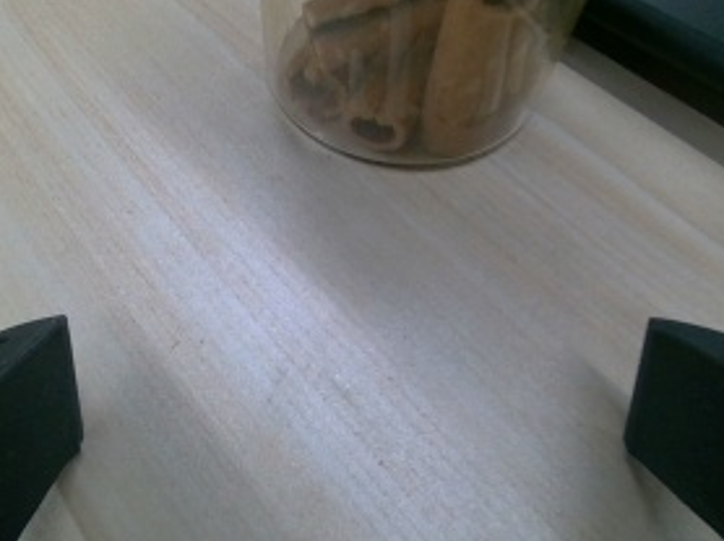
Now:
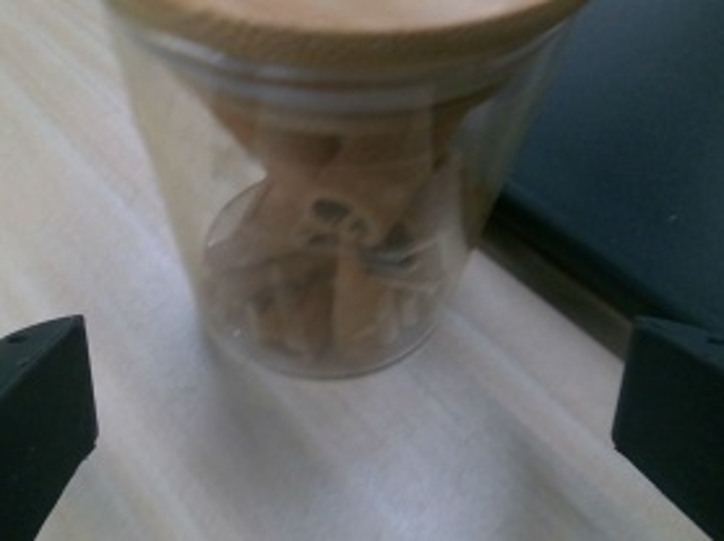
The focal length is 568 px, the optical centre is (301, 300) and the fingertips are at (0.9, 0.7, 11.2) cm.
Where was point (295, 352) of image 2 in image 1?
[387, 131]
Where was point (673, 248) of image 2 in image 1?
out of view
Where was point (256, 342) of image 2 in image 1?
[345, 124]
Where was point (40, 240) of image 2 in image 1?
[109, 48]
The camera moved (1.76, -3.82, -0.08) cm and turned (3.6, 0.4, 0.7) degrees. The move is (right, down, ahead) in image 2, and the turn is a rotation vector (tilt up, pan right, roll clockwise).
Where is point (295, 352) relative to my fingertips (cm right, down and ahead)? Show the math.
Same point in image 1: (387, 131)
Lens distortion: small
Corrected for the turn = (387, 131) rotated by (-3.6, -0.4, -0.7) degrees = (380, 168)
Parallax in y = 168 − 352 = -184 px
Pixels from centre = 168 − 300 = -132 px
Depth = (focal length × move down − pixels from centre × move ahead) / parallax = (568 × (-3.82) − (-132) × (-0.08)) / (-184) = (-2169.76 − 10.56) / (-184) = -2180.32 / (-184) = 11.8 cm
Right of the camera = (x − centre x) × depth / focal length = (295 − 301) × 11.8 / 568 = -0.1 cm
Down from the camera = (y − centre y) × depth / focal length = (352 − 300) × 11.8 / 568 = 1.1 cm
From the fingertips = (right, down, depth) − fingertips = (-0.1, 1.1, 11.8) − (0.9, 0.7, 11.2) = (-1.0, 0.4, 0.6) cm
Is that point where the fingertips would close? yes
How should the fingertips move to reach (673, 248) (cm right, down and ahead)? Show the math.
Same point in image 1: out of view, so can't triangulate
Depth ≈ 13.2 cm
Right of the camera = (x − centre x) × depth / focal length = (673 − 301) × 13.2 / 568 = 8.6 cm
Down from the camera = (y − centre y) × depth / focal length = (248 − 300) × 13.2 / 568 = -1.2 cm
From the fingertips = (right, down, depth) − fingertips = (8.6, -1.2, 13.2) − (0.9, 0.7, 11.2) = (7.7, -1.9, 2.0) cm
Is that point where the fingertips would close? no
